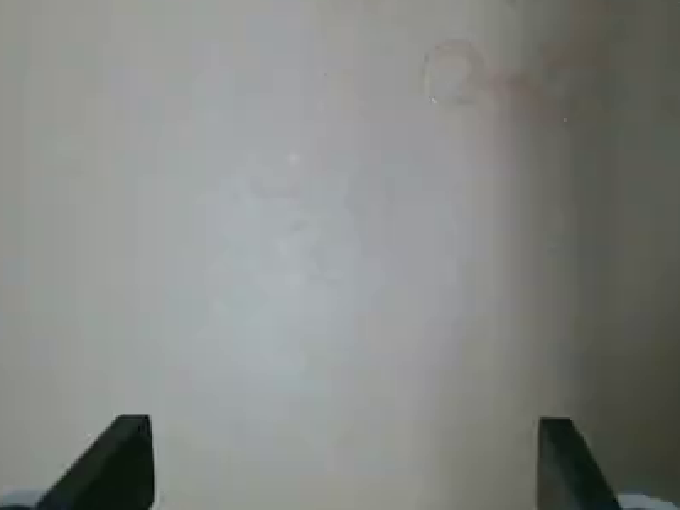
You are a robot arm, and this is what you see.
- the depth at point (x=410, y=198)?
- 0.577 m
- the depth at point (x=107, y=43)?
- 0.577 m
- the depth at point (x=360, y=54)?
- 0.554 m
- the depth at point (x=196, y=37)?
- 0.567 m
- the depth at point (x=174, y=279)?
- 0.621 m
- the depth at point (x=395, y=220)?
- 0.583 m
- how far away is point (x=228, y=132) from the camera in this shot
- 0.583 m
- Give an estimate of the distance between point (x=228, y=132) and point (x=360, y=54).
- 0.135 m
